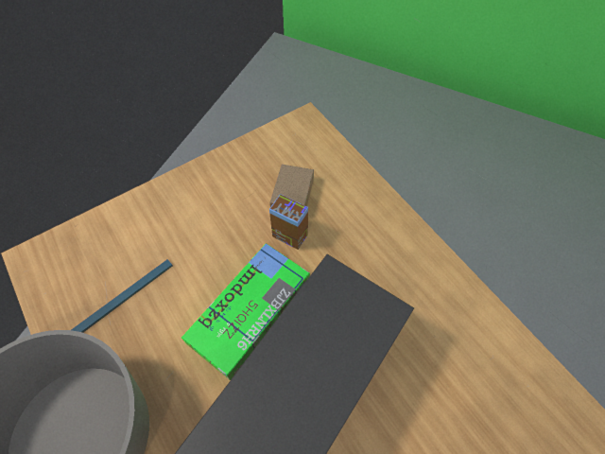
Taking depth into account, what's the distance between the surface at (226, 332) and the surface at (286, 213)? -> 12.9 cm.
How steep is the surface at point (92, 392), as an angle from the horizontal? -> 0°.
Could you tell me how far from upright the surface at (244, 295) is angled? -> 90°.
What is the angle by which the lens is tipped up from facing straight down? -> 30°.
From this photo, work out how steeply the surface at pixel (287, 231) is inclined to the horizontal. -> 90°.
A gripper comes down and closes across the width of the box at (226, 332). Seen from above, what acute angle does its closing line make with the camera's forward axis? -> 53°.
